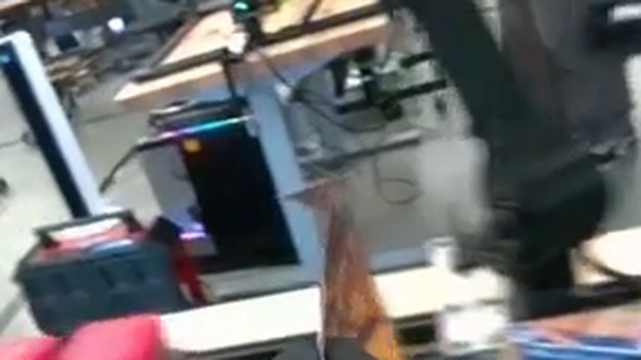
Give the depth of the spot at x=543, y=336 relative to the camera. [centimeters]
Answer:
50.9cm.
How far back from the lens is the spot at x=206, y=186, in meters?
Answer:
2.455m.
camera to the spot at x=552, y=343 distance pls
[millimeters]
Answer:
499mm.
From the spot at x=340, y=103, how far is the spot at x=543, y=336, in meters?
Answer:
2.600m.
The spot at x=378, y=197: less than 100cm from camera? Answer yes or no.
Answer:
No.
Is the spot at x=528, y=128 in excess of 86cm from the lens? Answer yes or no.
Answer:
No.
